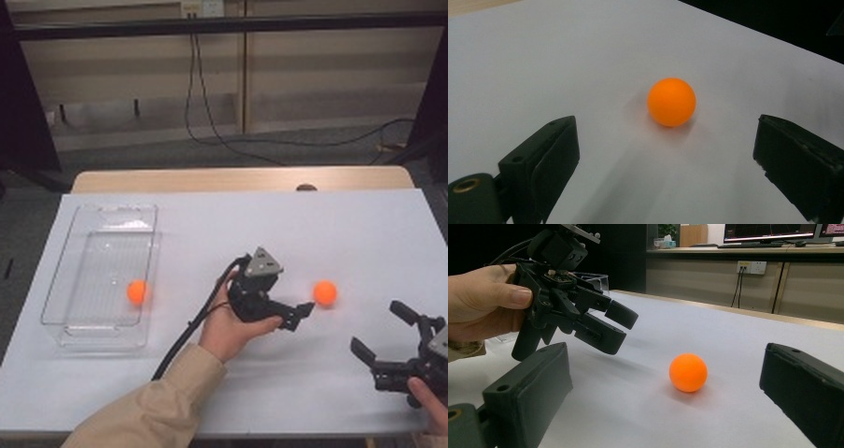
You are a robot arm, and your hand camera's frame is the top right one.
**Question:** More than 0.08 m wide: is that true of the ball located at column 670, row 102?
**Answer:** nope

